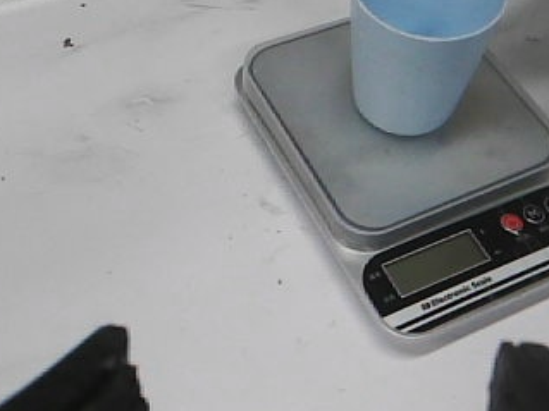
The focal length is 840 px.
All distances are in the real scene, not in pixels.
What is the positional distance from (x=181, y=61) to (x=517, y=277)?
248 mm

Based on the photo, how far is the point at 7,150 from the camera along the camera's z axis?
48.8 centimetres

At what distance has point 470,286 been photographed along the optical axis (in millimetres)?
418

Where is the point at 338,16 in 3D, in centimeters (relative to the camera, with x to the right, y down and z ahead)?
(4.3, -12.7, 56.5)

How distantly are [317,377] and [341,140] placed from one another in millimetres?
126

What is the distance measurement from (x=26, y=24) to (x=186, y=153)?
5.80 inches

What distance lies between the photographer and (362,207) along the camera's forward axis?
1.394ft

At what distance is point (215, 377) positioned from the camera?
408mm

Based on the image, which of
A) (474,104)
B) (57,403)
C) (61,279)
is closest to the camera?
(57,403)

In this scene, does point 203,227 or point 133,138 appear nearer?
point 203,227

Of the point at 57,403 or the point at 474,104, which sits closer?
the point at 57,403

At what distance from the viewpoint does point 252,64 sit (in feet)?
1.580

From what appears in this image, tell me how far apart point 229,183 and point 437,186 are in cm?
11.9

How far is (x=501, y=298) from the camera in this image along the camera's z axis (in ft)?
1.368

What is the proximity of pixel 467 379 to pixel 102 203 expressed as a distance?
215 mm

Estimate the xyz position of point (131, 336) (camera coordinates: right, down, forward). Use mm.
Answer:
(-70, 64, 420)

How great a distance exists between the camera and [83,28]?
54.9 cm

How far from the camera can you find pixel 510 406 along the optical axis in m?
0.108

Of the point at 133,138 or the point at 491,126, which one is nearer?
the point at 491,126

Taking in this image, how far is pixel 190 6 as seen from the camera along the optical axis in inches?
22.23

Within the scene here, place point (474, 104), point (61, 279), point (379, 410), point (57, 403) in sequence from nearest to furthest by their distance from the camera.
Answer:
1. point (57, 403)
2. point (379, 410)
3. point (61, 279)
4. point (474, 104)

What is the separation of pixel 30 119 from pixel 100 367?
0.421 metres

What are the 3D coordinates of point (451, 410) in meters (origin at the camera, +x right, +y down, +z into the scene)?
(0.085, 0.098, 0.400)
